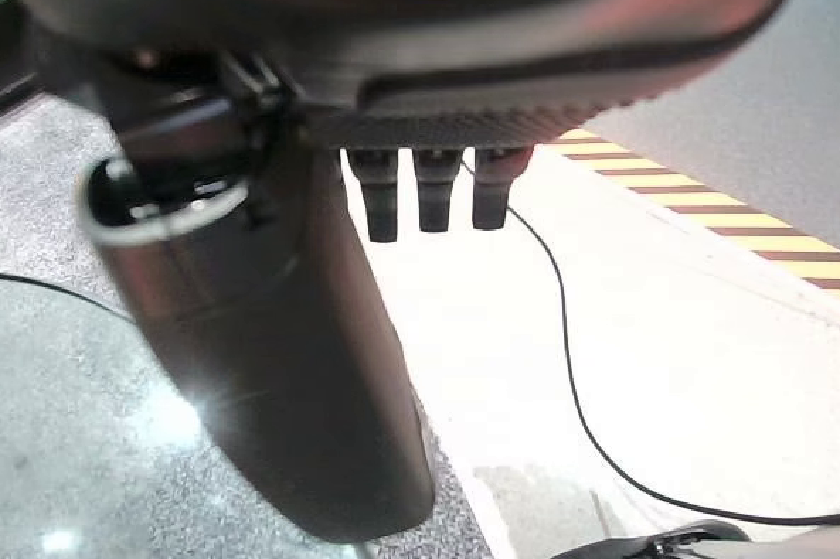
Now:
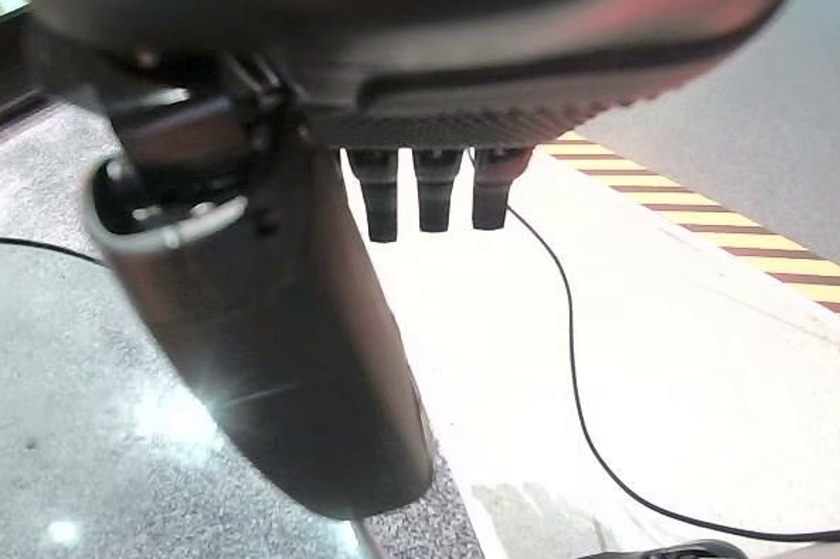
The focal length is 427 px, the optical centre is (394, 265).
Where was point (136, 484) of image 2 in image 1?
[133, 500]
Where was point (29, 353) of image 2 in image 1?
[10, 370]
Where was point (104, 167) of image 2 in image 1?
on the gripper
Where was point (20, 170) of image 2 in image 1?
out of view
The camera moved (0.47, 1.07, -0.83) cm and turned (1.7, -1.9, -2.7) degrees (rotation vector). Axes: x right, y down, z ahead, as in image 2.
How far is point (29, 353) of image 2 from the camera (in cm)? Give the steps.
In image 1: (10, 370)
Lens distortion: small
Without the rotation = (10, 370) rotated by (-1.7, 1.9, 2.7) degrees = (28, 363)
Shift in y = 363 - 353 = 10 px
Pixels from centre = 363 - 265 = 98 px
Depth = (focal length * move down - pixels from centre * move ahead) / shift = (427 * 1.07 - 98 * (-0.83)) / 10 = (456.89 - (-81.34)) / 10 = 538.23 / 10 = 53.8 cm
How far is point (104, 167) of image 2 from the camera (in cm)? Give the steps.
In image 1: it moves with the camera, so can't triangulate
Estimated depth: about 6.4 cm
